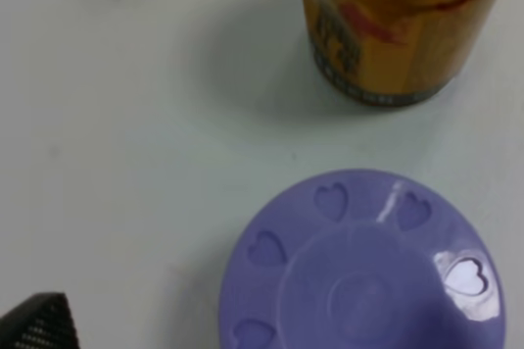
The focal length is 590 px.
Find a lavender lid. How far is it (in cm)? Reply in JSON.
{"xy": [362, 284], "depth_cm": 15.7}
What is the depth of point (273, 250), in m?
0.16
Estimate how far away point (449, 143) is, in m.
0.23
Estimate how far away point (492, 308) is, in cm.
15.6
